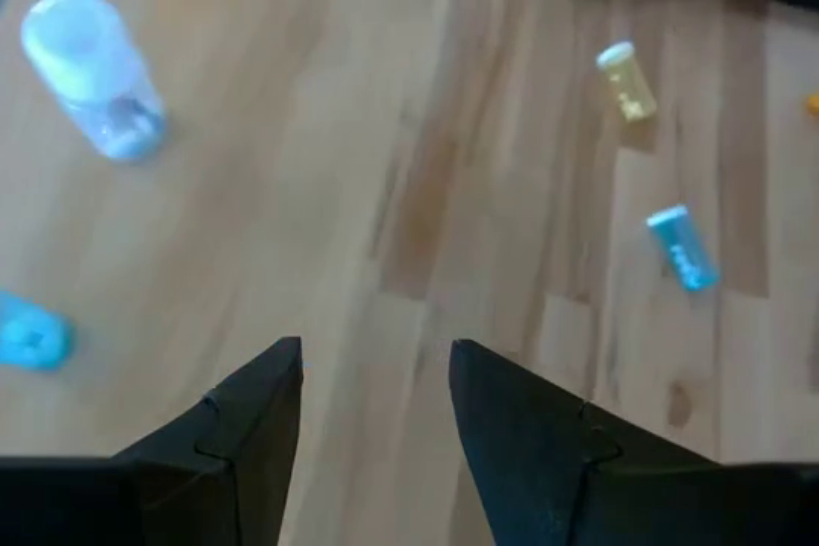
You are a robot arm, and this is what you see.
Operator: Question for the scene: gripper goes 28in ahead in its facing direction — is the yellow bottle at 618,65 still beyond it? Answer yes or no.
Robot: no
Operator: How far laterally do the gripper fingers have to travel to be aligned with the yellow bottle at 618,65?
Robot: right by 8.8in
